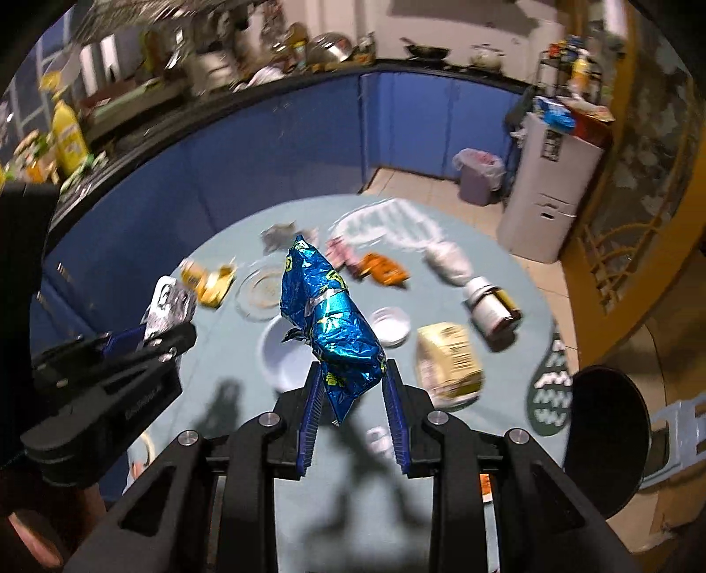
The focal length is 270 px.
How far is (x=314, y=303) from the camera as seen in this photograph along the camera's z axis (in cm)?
11.5

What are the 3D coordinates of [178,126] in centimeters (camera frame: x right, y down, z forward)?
(-36.2, -35.8, 39.0)

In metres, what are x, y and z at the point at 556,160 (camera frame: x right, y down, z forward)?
(0.820, -0.559, 0.755)

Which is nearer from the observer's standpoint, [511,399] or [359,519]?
[359,519]

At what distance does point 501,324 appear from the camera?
0.783ft

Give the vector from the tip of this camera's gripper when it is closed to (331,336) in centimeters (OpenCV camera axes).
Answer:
(-0.9, -2.1, -2.3)

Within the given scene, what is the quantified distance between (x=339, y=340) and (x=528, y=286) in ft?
1.047

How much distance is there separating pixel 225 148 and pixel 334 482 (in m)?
0.693

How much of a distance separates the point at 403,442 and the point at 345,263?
0.283m

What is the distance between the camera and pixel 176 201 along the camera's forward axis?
465mm

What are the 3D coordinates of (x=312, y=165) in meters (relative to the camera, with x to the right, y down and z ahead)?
(-0.155, -0.515, 0.957)

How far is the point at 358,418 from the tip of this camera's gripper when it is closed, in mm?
119

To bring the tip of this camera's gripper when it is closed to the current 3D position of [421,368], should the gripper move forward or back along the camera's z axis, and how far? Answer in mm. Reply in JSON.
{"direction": "forward", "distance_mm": 112}

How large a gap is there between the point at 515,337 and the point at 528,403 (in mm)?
79

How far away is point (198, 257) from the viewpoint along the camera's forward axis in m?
0.375

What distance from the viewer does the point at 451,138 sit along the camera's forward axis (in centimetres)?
139.8

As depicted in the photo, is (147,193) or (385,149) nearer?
(147,193)

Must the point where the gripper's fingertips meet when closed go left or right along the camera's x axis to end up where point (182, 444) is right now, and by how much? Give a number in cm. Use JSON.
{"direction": "left", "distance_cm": 5.0}

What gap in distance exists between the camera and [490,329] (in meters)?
0.249

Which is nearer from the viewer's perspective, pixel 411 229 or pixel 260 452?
pixel 260 452

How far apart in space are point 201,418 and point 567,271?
1.506m

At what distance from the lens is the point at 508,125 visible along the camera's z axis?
1.139 metres

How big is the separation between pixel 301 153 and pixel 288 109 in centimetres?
18.3

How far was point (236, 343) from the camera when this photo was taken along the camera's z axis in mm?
278

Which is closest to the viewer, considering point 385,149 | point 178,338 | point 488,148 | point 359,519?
point 178,338

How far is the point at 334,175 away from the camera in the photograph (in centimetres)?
116.0

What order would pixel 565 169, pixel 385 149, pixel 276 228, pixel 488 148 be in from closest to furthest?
1. pixel 276 228
2. pixel 565 169
3. pixel 488 148
4. pixel 385 149
